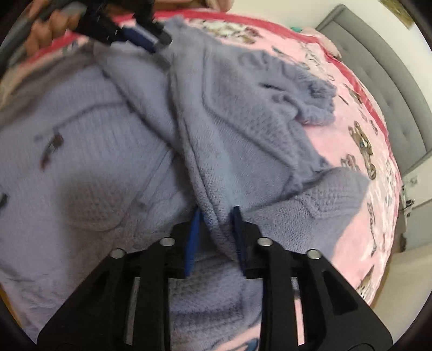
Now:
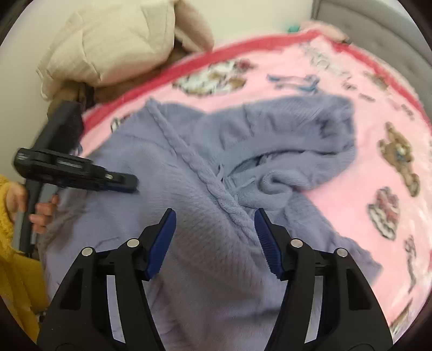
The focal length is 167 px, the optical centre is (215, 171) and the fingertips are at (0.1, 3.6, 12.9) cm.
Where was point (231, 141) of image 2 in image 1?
[250, 66]
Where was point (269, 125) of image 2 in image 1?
[280, 68]
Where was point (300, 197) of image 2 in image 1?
[299, 122]
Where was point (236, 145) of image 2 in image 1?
[254, 70]
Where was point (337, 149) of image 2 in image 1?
[324, 107]
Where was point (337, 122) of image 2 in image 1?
[326, 91]
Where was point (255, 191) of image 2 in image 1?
[271, 101]
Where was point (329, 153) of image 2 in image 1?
[318, 107]
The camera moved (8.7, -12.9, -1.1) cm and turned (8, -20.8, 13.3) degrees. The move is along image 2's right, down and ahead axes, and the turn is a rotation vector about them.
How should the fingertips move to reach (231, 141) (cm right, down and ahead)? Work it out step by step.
Same point in image 1: (250, 66)
Lens distortion: too large to triangulate
Depth by eye ≈ 25.9 cm
Right of the camera ≈ 2.4 cm
Down from the camera ≈ -4.8 cm
Offset = (right, down, depth) − fingertips = (2.4, -4.8, 25.9) − (0.1, 3.6, 12.9) = (2.3, -8.4, 13.0) cm
Between the fingers? no
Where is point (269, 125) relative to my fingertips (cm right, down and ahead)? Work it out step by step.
Same point in image 1: (280, 68)
Lens distortion: too large to triangulate
Depth by eye ≈ 24.7 cm
Right of the camera ≈ 8.5 cm
Down from the camera ≈ -7.3 cm
Offset = (right, down, depth) − fingertips = (8.5, -7.3, 24.7) − (0.1, 3.6, 12.9) = (8.4, -10.9, 11.8) cm
Between the fingers? no
